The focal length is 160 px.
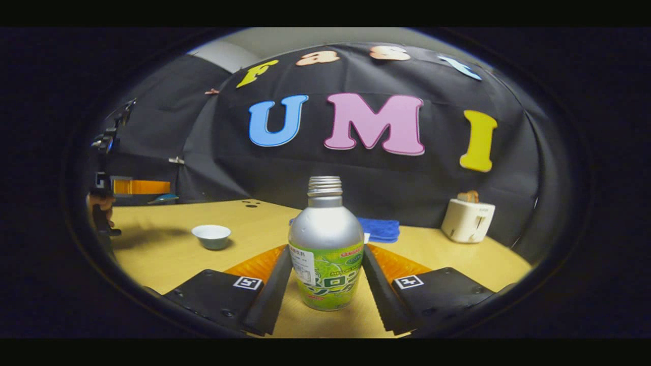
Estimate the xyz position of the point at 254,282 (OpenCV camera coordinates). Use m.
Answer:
(-0.043, 0.060, 0.069)

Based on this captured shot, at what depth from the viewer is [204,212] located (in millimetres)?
463

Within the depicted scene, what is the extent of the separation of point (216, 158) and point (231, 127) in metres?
0.204

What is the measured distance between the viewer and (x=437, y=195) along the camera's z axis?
0.477m

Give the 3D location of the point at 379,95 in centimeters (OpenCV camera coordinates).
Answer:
(20.1, -42.8, 42.5)

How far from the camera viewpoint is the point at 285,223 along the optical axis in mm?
501

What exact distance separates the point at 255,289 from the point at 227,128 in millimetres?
836

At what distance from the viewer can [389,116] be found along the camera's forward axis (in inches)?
17.55

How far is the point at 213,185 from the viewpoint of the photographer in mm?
670

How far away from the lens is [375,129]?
0.483m

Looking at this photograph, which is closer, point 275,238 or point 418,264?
point 418,264

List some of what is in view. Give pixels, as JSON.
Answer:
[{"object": "lid", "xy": [164, 199]}]

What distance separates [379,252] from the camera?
12.3cm

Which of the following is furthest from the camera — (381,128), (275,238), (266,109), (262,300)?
(266,109)

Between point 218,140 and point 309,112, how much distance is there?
1.626 ft

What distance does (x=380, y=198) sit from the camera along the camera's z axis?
0.562 meters

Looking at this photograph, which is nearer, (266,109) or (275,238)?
(275,238)

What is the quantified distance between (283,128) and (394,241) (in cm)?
64.0
